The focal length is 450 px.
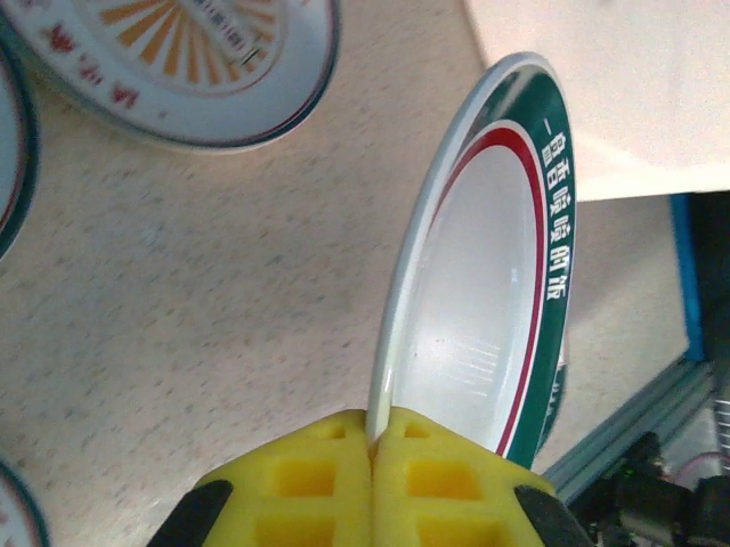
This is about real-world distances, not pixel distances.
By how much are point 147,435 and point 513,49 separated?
0.366 metres

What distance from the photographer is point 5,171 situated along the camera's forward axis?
18.3 centimetres

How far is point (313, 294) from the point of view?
0.921 ft

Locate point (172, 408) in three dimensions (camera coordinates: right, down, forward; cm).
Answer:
(-10.1, 7.1, 23.1)

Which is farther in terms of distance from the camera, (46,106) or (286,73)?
(286,73)

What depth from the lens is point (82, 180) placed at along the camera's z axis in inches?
8.28

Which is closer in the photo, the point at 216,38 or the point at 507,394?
the point at 507,394

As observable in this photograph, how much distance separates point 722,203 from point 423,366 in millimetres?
673

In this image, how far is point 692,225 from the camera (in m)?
0.640

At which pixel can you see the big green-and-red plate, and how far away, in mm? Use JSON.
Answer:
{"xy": [491, 284], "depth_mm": 180}

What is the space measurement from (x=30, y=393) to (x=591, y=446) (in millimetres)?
491

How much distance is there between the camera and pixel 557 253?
0.212m

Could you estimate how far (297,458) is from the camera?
70 mm

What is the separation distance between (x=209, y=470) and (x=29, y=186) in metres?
0.165

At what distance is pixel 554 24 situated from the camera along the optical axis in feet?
1.028

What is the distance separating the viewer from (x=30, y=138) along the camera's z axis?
0.611 ft

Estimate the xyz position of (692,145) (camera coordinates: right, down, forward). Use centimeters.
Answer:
(21.0, -8.2, 28.1)

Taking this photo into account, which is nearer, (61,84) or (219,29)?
(61,84)
